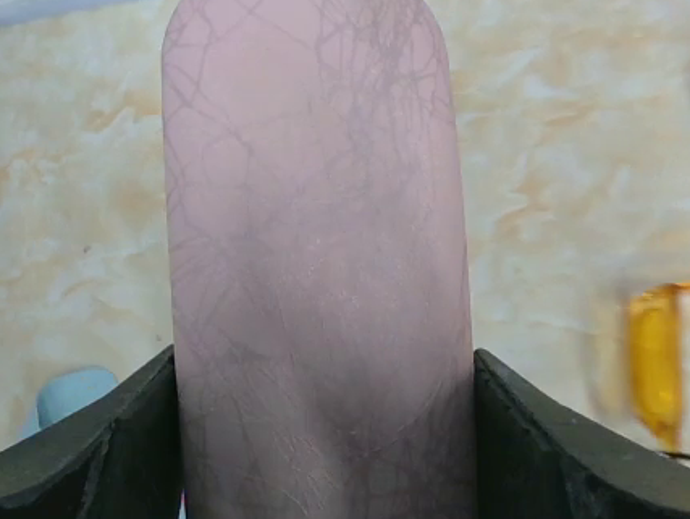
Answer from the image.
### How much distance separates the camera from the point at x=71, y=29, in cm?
34

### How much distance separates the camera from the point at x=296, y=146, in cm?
11

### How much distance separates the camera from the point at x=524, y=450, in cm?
10

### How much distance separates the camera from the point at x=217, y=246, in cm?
11

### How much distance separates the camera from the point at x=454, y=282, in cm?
12

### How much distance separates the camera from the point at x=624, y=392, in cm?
30

